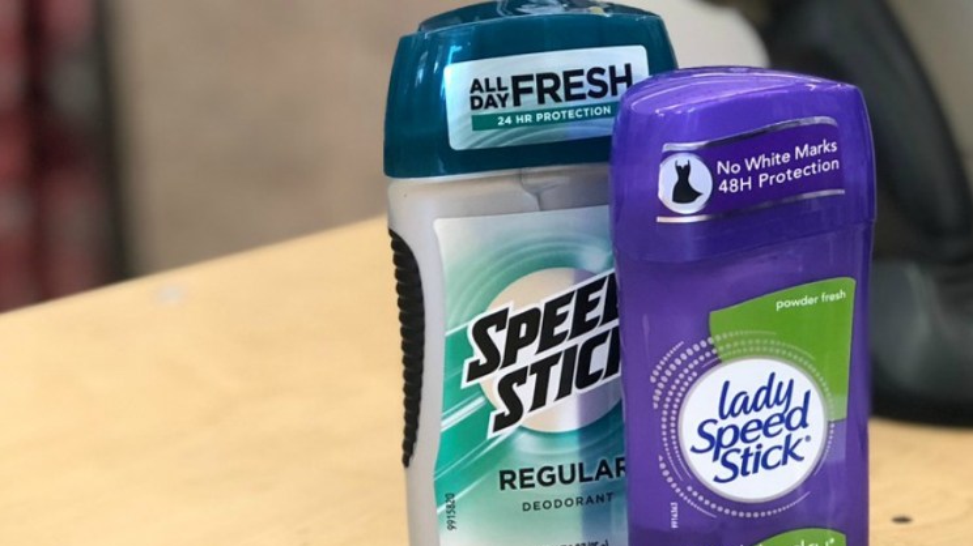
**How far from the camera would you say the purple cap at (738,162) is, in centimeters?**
60.4 centimeters.

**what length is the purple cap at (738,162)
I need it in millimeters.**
60 millimeters.

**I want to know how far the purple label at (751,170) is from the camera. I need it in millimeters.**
605 millimeters.

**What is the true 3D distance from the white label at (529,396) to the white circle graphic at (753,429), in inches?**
2.4 inches.

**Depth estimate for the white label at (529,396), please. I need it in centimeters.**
65.1 centimeters.

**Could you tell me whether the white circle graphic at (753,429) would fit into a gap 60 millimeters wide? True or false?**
True.

